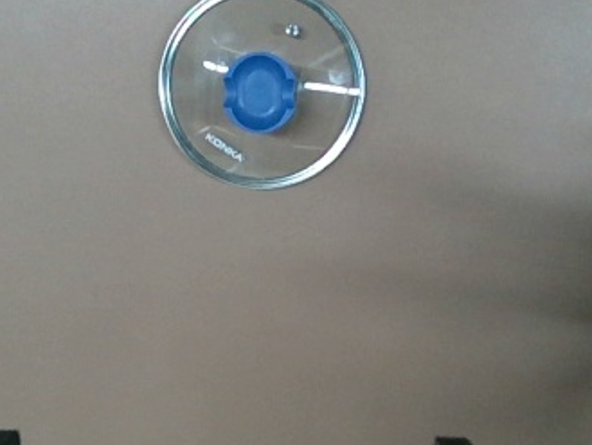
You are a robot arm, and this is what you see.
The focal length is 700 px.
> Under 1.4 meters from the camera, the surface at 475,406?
yes
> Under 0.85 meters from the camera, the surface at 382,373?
yes
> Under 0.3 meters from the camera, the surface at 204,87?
no
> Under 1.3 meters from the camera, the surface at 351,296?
yes
